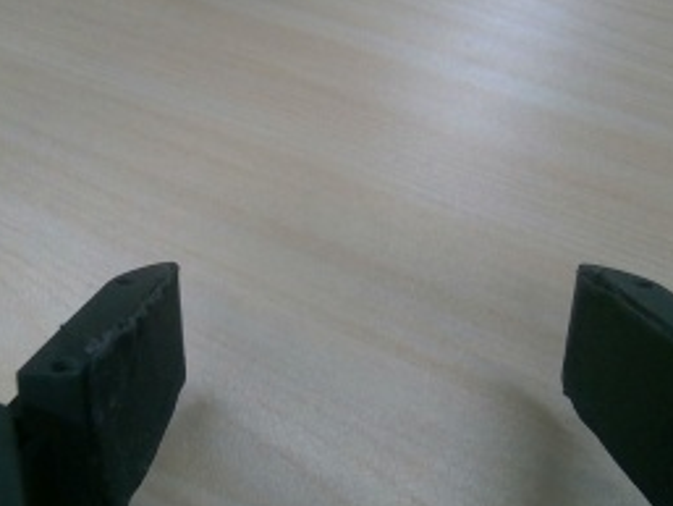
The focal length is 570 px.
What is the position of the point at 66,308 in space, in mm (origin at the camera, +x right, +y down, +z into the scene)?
(-57, 12, 118)

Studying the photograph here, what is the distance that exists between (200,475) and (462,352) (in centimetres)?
5.6

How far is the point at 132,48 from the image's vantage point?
0.570 feet

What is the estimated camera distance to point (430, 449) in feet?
0.346

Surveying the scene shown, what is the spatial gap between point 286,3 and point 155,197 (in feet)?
0.310

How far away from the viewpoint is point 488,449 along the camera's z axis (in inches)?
4.18

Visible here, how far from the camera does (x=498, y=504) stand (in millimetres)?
100

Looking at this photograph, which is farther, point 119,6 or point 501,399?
point 119,6

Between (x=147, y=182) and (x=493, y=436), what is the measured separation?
99mm

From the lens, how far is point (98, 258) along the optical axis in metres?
0.126

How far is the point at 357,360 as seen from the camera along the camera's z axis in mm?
115

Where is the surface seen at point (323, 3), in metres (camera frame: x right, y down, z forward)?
(-0.005, -0.085, 0.195)

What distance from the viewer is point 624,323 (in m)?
0.080

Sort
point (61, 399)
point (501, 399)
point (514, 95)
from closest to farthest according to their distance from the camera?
point (61, 399) < point (501, 399) < point (514, 95)

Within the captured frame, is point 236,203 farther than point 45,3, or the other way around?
point 45,3

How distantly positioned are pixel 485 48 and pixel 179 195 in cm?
11.0

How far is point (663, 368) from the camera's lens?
0.236 feet

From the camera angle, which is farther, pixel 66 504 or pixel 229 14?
pixel 229 14

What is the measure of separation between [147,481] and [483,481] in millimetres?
60

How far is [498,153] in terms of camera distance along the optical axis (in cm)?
15.5

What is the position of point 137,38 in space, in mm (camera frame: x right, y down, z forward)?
(-63, -68, 177)

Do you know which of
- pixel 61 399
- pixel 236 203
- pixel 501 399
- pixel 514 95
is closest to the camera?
pixel 61 399
